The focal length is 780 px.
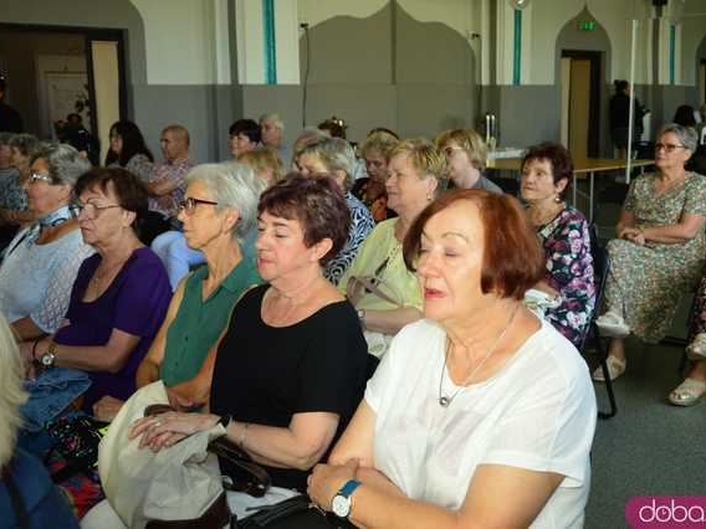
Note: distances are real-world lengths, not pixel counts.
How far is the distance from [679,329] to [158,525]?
13.7 feet

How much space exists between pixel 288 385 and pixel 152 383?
59cm

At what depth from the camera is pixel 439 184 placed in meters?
3.48

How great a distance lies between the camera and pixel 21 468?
1.30m

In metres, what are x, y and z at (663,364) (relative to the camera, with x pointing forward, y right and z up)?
(4.43, 1.75, -0.56)

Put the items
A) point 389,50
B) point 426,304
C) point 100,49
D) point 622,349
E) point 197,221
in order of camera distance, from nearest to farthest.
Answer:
1. point 426,304
2. point 197,221
3. point 622,349
4. point 100,49
5. point 389,50

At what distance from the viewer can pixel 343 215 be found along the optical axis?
2.24 metres

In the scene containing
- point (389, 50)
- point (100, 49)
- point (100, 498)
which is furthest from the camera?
point (389, 50)

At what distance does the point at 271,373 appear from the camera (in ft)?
6.44

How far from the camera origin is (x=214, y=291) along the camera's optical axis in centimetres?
242

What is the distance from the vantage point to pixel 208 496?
5.78 feet

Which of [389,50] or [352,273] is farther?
[389,50]

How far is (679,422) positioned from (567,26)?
33.2 feet

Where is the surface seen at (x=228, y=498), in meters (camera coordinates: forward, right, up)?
(1.89, -0.30, -0.56)

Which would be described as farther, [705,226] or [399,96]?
[399,96]

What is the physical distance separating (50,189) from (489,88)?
9.30m

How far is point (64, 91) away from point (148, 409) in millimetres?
10359

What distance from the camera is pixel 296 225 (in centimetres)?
215

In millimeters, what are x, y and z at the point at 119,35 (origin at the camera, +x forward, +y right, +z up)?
(8426, -2510, 2470)

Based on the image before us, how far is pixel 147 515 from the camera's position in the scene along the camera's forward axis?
177 centimetres

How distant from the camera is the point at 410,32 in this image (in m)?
10.8

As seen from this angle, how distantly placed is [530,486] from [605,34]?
1303 cm

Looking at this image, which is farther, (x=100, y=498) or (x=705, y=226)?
(x=705, y=226)
